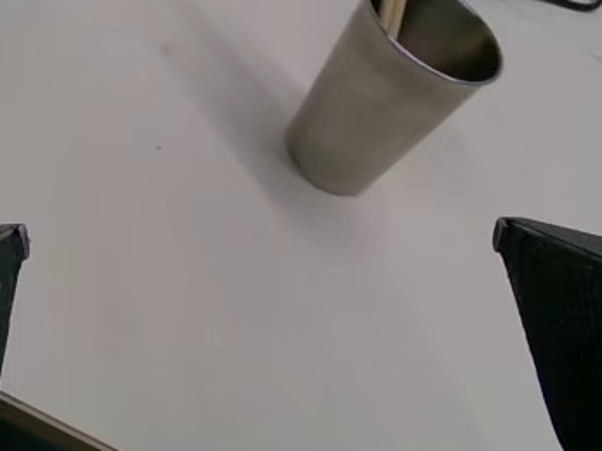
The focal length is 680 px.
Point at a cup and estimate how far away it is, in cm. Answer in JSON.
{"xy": [380, 92], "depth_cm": 25.3}
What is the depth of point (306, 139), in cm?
29.6
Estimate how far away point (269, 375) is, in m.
0.239
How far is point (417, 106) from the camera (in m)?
0.253
